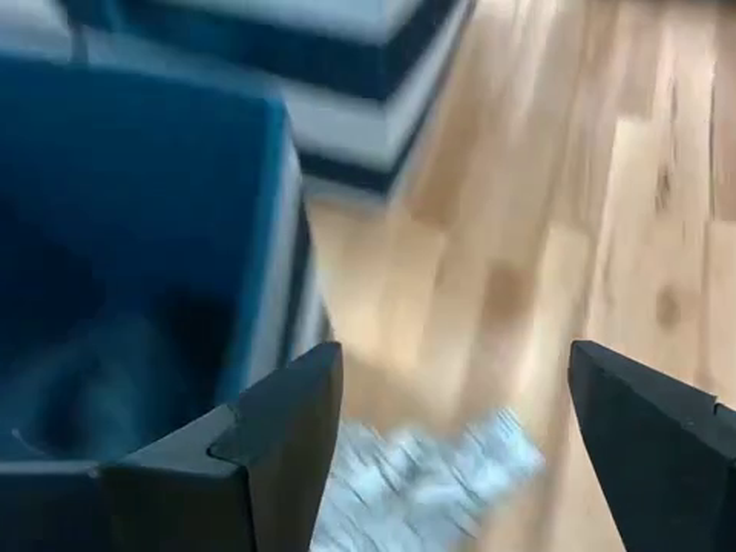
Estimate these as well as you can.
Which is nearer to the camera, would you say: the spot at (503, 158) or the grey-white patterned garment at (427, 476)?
Pretty sure it's the grey-white patterned garment at (427, 476).
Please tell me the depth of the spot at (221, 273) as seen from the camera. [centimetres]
That's 35.6cm.
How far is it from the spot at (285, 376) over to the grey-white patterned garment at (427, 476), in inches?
My estimate is 12.3in.
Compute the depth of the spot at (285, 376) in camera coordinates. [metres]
Approximately 0.087m.
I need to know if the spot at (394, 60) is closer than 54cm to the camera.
yes
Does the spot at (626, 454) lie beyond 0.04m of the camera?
yes
